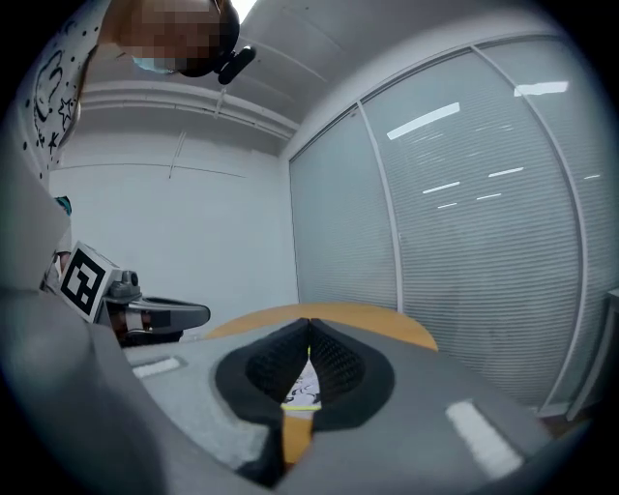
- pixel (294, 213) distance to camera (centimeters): 171.6
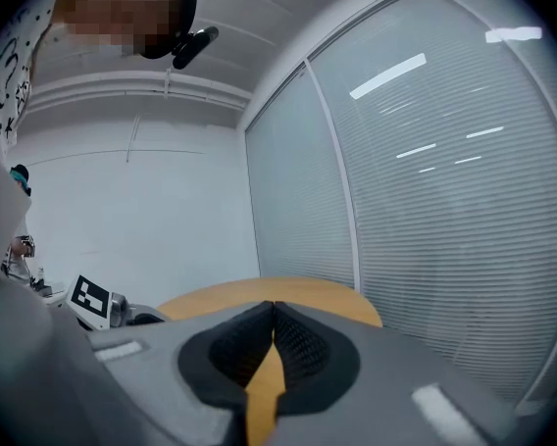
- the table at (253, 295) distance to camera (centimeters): 71.6
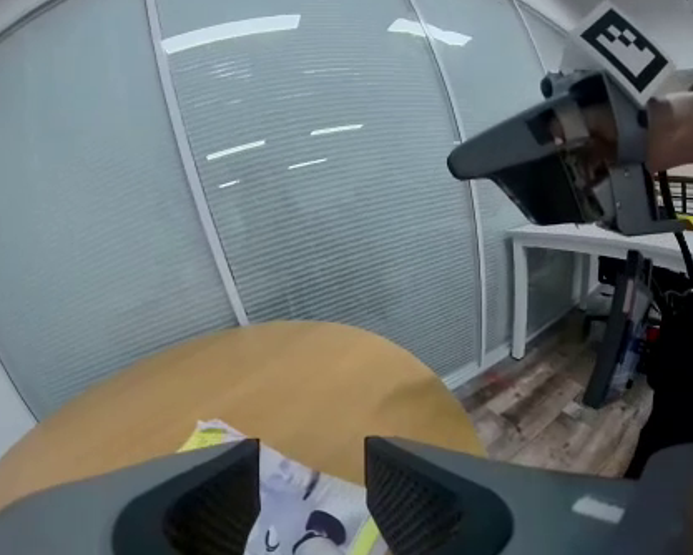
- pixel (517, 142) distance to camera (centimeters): 15.5
